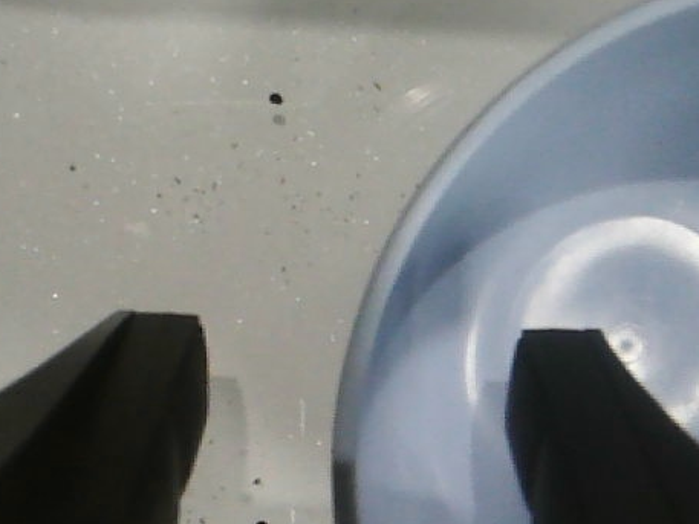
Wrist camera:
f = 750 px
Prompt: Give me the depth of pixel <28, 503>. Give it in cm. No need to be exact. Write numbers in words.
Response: eight centimetres

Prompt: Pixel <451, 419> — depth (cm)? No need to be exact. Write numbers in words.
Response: fifteen centimetres

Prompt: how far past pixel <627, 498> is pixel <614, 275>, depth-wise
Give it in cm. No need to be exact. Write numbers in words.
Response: nine centimetres

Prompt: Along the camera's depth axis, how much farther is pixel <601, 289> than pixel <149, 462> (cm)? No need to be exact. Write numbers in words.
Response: eight centimetres

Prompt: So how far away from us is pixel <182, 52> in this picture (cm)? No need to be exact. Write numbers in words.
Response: fifteen centimetres

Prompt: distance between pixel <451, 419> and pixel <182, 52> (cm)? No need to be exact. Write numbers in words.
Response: nine centimetres

